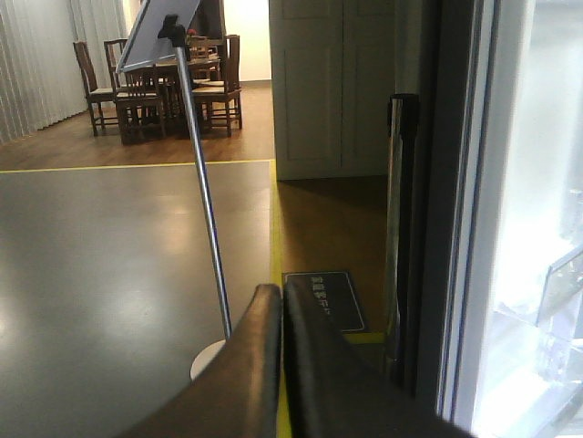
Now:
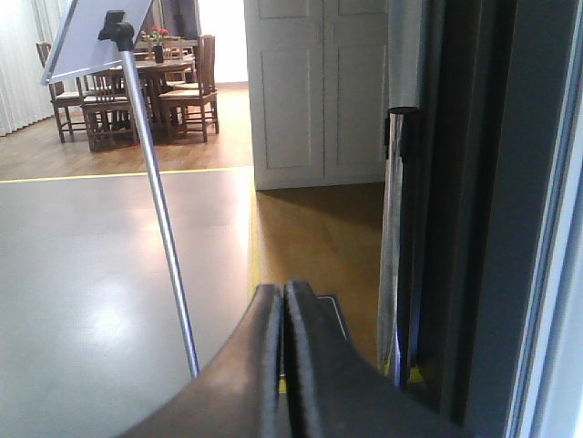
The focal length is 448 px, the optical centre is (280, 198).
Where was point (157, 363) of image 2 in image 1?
[190, 321]
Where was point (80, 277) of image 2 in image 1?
[120, 252]
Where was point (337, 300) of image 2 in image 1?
[350, 275]
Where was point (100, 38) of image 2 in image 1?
[159, 37]
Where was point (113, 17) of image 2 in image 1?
[170, 20]
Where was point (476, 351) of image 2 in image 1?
[428, 240]
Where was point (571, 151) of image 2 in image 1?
[476, 102]
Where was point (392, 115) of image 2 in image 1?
[393, 100]
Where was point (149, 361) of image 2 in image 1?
[184, 319]
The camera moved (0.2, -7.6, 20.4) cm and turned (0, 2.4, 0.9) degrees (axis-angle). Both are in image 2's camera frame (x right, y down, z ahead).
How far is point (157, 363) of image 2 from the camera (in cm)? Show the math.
In image 1: (190, 321)
Lens distortion: small
Without the rotation = (190, 321) rotated by (0, -2.4, -0.9) degrees = (172, 324)
Parallax in y = 324 - 363 = -39 px
Pixels from centre = 324 - 198 = 126 px
Depth = (focal length * move down - pixels from centre * move ahead) / parallax = (448 * (-7.6) - 126 * 20.4) / (-39) = (-3404.8 - 2570.4) / (-39) = -5975.2 / (-39) = 153.2 cm
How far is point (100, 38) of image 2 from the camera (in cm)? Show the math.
In image 1: (159, 37)
Lens distortion: small
Without the rotation = (159, 37) rotated by (0, -2.4, -0.9) degrees = (136, 37)
Parallax in x = 136 - 100 = 36 px
Pixels from centre = 136 - 280 = -144 px
Depth = (focal length * move right - pixels from centre * move ahead) / parallax = (448 * 0.2 - (-144) * 20.4) / 36 = (89.6 - (-2937.6)) / 36 = 3027.2 / 36 = 84.1 cm
